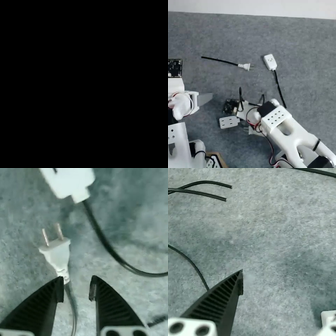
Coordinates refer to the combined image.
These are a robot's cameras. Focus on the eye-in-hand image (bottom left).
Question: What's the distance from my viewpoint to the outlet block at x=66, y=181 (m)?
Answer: 0.100 m

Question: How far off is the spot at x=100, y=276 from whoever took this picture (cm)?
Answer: 14.8 cm

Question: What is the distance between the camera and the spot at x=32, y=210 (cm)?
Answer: 12.2 cm

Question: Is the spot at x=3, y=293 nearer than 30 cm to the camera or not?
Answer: Yes

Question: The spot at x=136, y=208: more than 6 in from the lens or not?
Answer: No

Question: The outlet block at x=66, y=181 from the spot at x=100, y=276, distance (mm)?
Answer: 86 mm

